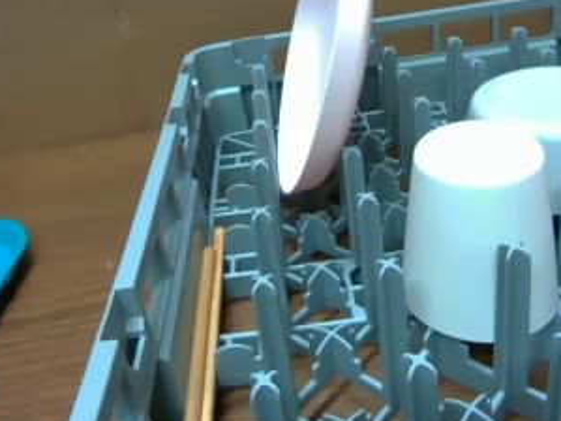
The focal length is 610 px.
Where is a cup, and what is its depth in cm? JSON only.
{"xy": [477, 185], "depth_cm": 25.3}
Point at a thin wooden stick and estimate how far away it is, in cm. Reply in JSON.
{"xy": [218, 233], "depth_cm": 40.8}
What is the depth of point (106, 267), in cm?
43.3
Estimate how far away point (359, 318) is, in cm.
32.1
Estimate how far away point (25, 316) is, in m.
0.399
